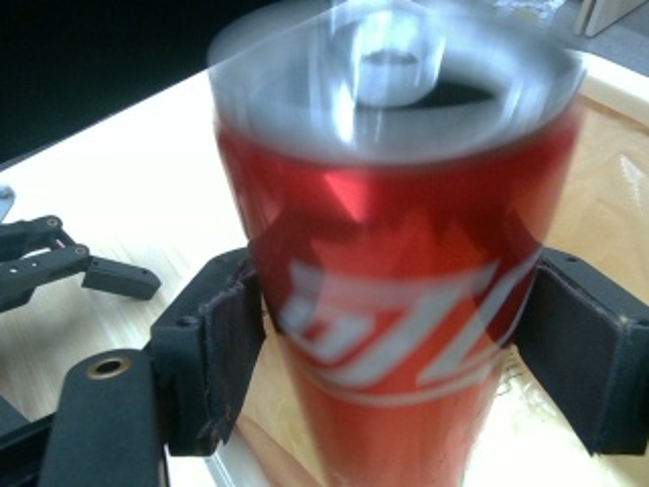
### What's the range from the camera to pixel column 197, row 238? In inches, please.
Approx. 12.3 inches.

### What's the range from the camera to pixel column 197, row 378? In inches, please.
Approx. 2.8 inches.

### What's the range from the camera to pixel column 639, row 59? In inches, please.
Approx. 52.1 inches.

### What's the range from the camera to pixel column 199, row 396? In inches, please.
Approx. 2.8 inches.

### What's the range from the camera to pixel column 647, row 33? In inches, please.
Approx. 54.8 inches.

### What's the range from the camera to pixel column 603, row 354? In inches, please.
Approx. 2.7 inches.

